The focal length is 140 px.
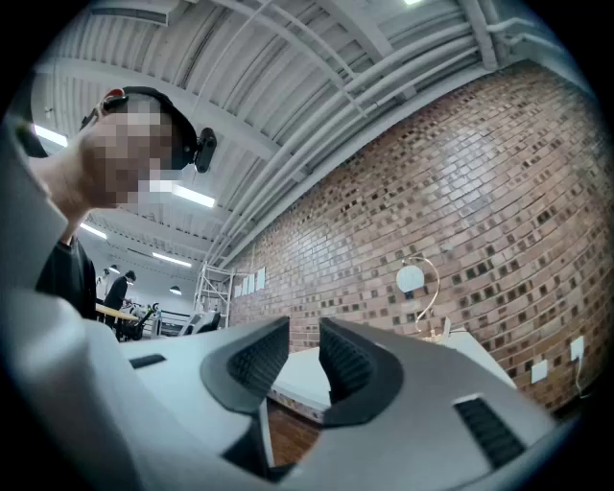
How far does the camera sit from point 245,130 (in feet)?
4.570

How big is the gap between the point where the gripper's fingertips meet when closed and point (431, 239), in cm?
90.8

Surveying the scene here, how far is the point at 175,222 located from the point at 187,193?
2.035 m

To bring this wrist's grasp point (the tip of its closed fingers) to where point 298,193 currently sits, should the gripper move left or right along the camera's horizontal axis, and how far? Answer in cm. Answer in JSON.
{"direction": "left", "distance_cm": 10.5}

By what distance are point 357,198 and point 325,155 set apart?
1.193 metres

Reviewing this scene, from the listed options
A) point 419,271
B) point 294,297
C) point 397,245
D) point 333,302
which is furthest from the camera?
point 294,297

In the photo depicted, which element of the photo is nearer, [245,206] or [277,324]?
[277,324]

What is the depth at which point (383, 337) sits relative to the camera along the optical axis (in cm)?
7.1

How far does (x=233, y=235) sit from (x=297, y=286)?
2128 millimetres

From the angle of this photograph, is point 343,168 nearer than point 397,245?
No

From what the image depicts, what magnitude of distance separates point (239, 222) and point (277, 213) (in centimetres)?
79.9

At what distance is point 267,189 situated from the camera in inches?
73.26

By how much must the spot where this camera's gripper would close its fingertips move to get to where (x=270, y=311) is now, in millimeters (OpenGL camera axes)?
(-420, -721, -1451)

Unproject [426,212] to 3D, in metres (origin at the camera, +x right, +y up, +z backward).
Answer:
(0.723, 0.192, -0.724)

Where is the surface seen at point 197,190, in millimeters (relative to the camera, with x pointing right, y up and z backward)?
(-1492, 730, -1627)

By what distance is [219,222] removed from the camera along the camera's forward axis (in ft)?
8.606

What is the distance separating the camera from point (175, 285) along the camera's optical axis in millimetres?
3354

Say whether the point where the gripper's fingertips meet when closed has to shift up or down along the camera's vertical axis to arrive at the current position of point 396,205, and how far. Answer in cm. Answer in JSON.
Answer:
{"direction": "up", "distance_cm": 31.6}

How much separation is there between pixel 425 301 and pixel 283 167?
5.975 feet

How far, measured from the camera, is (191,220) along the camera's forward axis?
2.845m

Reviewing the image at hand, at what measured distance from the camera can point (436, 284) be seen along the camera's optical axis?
1.935 feet

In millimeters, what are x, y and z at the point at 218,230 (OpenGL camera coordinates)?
(-2233, 339, -3309)

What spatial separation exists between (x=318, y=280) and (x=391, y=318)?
2.108 ft

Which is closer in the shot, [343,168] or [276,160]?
[343,168]

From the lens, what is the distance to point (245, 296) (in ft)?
7.083

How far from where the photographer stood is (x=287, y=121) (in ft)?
4.851

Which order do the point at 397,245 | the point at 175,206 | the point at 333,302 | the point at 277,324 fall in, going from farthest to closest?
the point at 175,206, the point at 333,302, the point at 397,245, the point at 277,324
